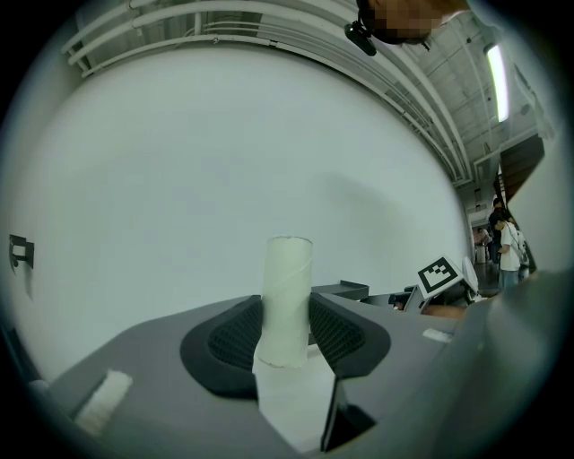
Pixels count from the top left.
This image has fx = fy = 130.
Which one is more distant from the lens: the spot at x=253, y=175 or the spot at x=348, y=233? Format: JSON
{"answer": "spot at x=348, y=233"}
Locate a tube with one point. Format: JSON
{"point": [284, 301]}
